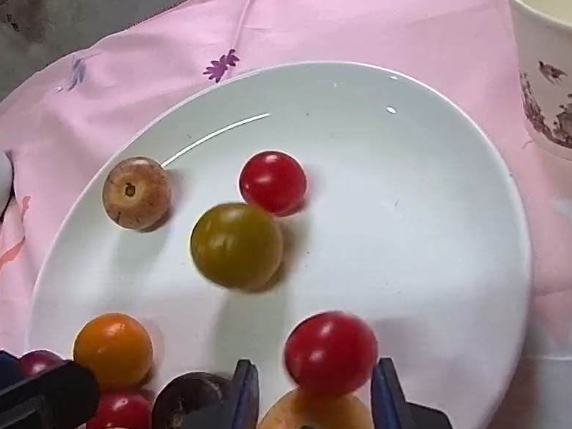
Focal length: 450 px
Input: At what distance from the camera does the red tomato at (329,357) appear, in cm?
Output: 13.4 centimeters
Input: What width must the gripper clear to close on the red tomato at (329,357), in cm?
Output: 3.0 centimeters
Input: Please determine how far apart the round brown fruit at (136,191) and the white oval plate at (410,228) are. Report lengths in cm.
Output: 15.0 centimeters
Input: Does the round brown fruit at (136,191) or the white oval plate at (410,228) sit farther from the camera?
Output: The round brown fruit
